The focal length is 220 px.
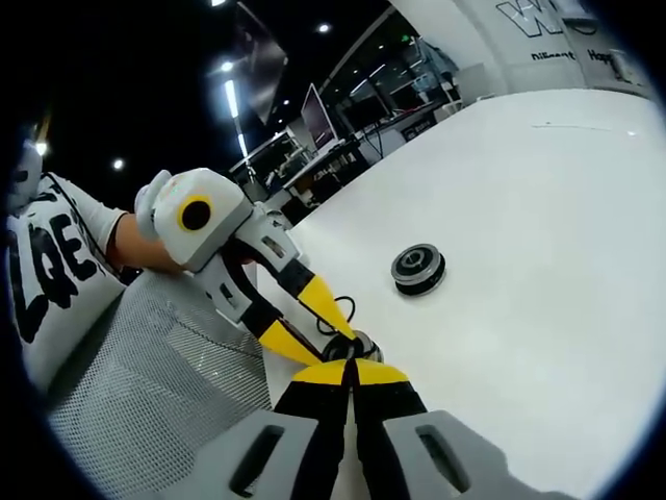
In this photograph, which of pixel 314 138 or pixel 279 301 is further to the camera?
pixel 314 138

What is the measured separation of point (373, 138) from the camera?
2.012 meters

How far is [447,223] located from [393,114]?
2626 mm

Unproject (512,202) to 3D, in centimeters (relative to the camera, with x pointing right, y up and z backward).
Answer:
(16.6, 5.2, -16.3)

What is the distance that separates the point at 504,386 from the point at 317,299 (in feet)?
0.408

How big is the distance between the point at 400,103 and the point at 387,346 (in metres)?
3.374

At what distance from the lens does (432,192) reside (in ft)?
0.914

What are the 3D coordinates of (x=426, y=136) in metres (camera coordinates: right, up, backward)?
(0.260, 0.366, -0.575)

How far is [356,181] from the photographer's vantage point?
59.7 centimetres

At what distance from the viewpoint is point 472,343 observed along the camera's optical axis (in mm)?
104

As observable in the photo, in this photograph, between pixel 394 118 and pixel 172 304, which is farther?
pixel 394 118

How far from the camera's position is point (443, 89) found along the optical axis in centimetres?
160.7

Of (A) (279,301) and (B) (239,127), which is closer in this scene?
(A) (279,301)

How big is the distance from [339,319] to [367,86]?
427.0 centimetres

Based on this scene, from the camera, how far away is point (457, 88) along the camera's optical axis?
1.524 metres

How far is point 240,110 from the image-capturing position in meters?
2.802

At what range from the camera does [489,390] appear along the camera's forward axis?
3.00 inches

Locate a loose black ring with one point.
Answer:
(354, 306)
